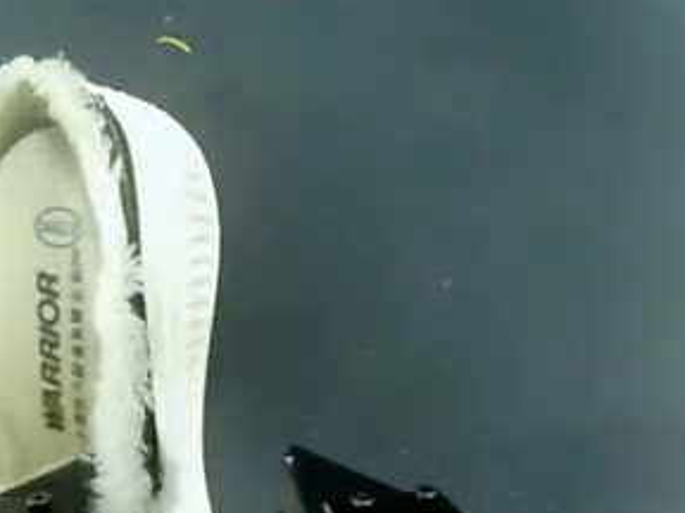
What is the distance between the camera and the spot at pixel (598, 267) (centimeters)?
~14.4 cm
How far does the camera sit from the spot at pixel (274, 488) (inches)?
~5.9 in
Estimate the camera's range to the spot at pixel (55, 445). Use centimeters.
~10.4 cm
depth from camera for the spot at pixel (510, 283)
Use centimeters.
~14.5 cm
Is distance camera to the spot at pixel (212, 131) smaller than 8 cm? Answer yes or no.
no
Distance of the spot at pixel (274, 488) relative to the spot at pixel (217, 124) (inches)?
~4.6 in
